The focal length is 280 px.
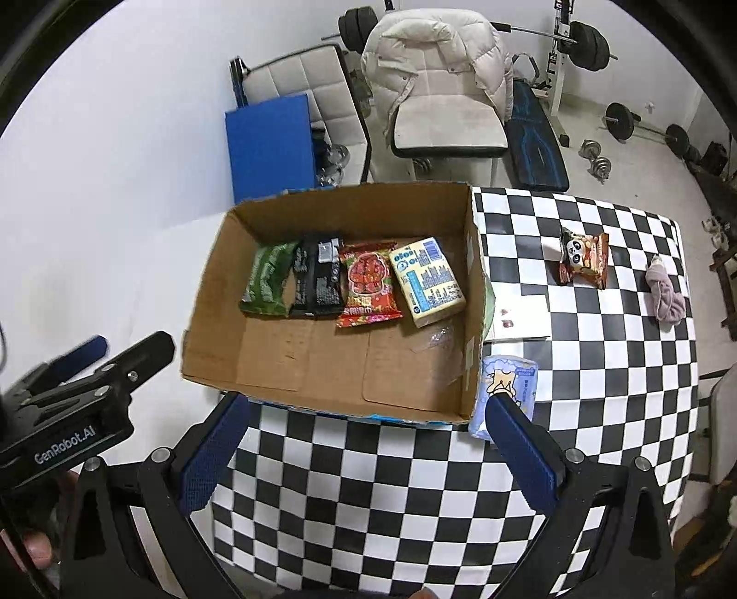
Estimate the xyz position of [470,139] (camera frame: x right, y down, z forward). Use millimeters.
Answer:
(373, -617, 824)

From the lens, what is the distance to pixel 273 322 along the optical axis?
1.329ft

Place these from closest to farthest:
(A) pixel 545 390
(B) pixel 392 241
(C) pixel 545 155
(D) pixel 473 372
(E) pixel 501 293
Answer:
(D) pixel 473 372, (A) pixel 545 390, (E) pixel 501 293, (B) pixel 392 241, (C) pixel 545 155

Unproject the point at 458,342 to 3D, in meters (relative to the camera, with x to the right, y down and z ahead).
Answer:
(0.113, 0.036, 0.334)

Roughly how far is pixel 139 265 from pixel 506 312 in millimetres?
791

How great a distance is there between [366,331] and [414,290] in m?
0.090

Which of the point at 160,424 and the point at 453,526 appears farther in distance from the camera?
the point at 160,424

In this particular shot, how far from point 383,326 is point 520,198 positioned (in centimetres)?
30.1

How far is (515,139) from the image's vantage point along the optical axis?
109.8cm

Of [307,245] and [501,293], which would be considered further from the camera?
[307,245]

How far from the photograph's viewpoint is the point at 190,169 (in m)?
0.648

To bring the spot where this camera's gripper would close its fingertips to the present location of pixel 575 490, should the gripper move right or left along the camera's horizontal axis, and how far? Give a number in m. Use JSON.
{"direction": "right", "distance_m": 0.054}

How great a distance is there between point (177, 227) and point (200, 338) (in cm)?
43.6

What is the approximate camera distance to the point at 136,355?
9.8cm

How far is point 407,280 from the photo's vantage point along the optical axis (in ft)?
1.061

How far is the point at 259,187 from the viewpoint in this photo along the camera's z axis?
836 millimetres

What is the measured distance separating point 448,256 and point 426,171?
1.132 m

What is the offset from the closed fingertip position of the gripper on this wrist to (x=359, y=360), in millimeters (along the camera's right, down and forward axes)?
(-8, 24, 230)

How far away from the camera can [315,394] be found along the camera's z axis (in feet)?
1.172

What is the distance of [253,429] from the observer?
371 mm

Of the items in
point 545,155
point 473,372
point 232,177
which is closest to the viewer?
point 473,372

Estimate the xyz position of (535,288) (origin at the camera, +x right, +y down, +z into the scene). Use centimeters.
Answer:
(23.2, -3.3, 33.7)

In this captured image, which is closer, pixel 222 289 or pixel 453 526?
pixel 453 526

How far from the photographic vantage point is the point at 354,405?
0.339 meters

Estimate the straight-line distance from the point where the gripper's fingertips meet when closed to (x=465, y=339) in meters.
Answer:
0.222

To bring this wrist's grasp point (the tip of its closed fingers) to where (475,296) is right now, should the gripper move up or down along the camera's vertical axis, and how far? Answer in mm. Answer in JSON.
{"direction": "up", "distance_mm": 53}

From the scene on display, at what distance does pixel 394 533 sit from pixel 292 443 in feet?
0.607
